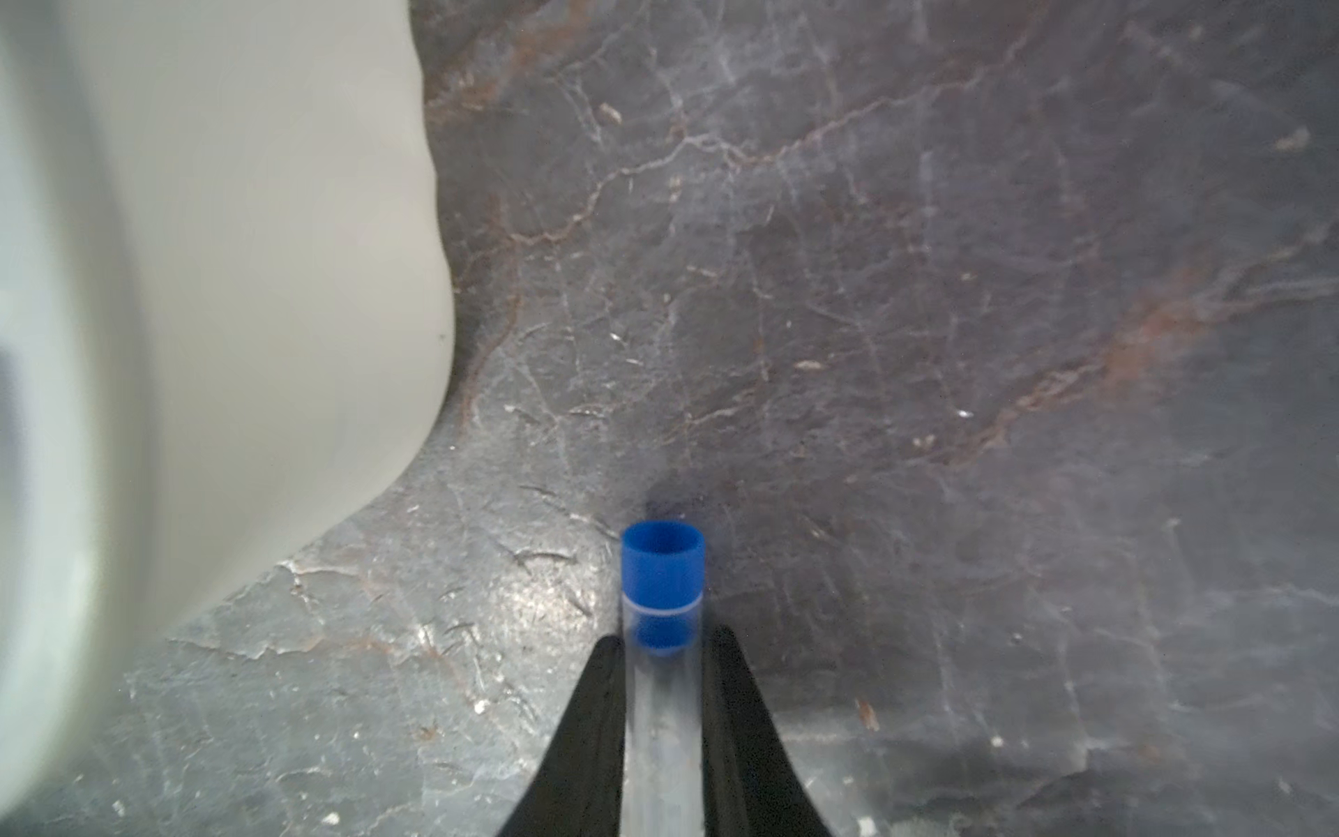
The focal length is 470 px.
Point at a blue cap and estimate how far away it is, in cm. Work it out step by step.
Location: (662, 545)
Edge pixels: (621, 565), (704, 565)
Apparent size = 704 − 621 = 83 px
Real size ≈ 1.6 cm
Depth = focal length × real size / apparent size = 470 × 1.6 / 83 = 9.1 cm
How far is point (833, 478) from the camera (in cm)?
9.0
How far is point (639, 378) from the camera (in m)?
0.093
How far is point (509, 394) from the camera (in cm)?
9.8
